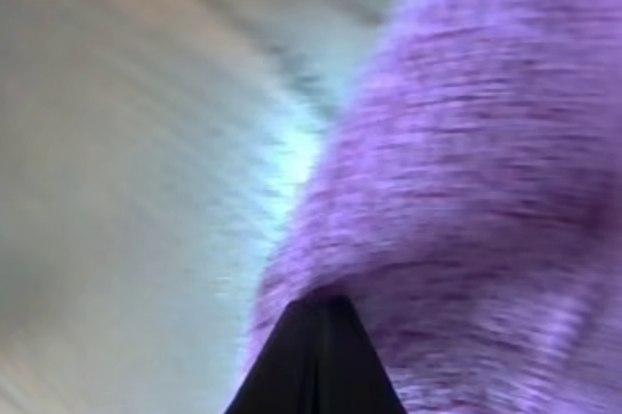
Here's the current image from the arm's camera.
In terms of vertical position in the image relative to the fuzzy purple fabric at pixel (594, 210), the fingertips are further down.
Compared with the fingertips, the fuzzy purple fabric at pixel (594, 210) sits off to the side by 4 cm right.
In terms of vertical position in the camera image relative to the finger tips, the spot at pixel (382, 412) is further down.
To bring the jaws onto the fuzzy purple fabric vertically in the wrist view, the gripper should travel 3 cm up.
